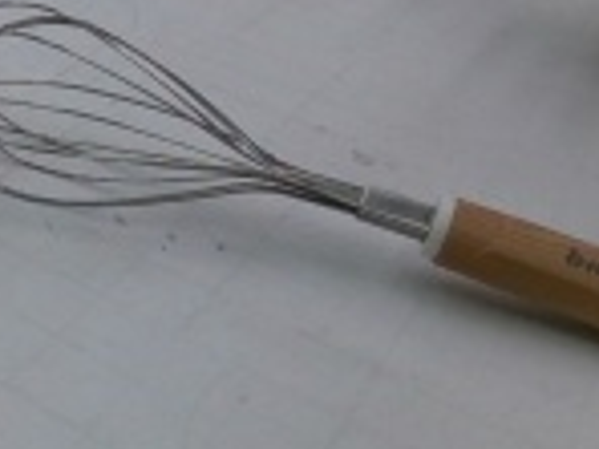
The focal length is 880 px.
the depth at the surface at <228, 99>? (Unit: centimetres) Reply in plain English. The surface at <228, 99> sits about 32.4 cm away.
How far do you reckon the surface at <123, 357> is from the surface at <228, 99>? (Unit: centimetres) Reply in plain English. Around 14.1 cm.
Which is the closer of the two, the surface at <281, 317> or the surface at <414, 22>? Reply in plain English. That would be the surface at <281, 317>.
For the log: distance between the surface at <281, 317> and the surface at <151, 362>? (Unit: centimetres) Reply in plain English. Approximately 3.9 cm.
